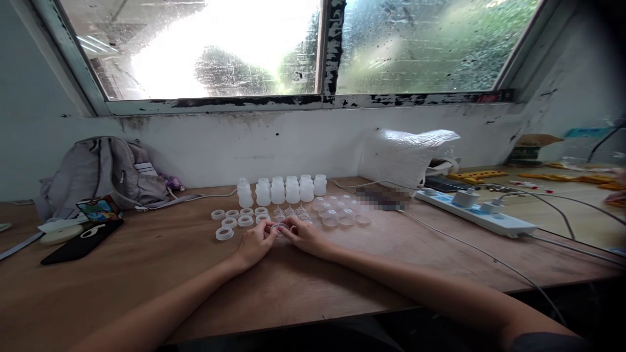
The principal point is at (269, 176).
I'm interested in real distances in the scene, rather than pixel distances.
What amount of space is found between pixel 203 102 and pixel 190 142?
0.716 feet

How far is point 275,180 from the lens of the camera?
0.558 meters

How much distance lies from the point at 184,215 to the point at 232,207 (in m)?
0.161

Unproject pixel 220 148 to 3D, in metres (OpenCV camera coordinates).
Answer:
(-0.216, -0.164, 0.680)

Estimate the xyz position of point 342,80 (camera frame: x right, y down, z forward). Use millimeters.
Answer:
(1726, -3059, 3723)

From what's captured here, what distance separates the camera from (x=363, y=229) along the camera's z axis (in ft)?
1.332

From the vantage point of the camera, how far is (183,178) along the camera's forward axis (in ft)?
2.396

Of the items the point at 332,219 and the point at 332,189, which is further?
the point at 332,189

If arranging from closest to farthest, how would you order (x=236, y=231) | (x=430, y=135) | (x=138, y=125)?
(x=236, y=231) < (x=430, y=135) < (x=138, y=125)

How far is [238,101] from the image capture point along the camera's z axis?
0.618 meters

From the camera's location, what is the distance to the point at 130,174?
583 millimetres

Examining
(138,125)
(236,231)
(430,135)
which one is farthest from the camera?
(138,125)

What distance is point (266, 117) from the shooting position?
2.065 feet

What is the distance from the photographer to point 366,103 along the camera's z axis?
72.2 centimetres

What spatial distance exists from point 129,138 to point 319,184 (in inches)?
31.06

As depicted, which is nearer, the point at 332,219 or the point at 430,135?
the point at 332,219

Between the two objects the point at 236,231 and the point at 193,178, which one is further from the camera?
the point at 193,178

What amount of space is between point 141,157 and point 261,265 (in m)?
0.675

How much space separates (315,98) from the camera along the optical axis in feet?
2.122

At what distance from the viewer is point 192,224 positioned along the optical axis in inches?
18.46

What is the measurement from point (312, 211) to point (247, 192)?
22.8cm

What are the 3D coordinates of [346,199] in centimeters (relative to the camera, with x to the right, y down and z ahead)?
(24.4, 9.6, 49.6)

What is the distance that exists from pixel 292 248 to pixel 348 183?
505 millimetres
